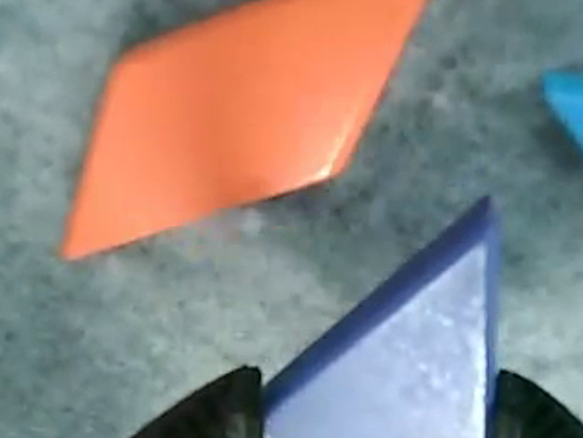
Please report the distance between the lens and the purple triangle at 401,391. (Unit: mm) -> Roughly 110 mm.
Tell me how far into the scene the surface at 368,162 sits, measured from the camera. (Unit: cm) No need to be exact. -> About 12 cm from the camera.
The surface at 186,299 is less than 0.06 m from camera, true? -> no
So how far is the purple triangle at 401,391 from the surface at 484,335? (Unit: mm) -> My estimate is 14 mm.
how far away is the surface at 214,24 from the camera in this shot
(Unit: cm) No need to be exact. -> I'd say 11 cm.
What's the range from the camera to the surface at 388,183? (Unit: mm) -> 125 mm from the camera.
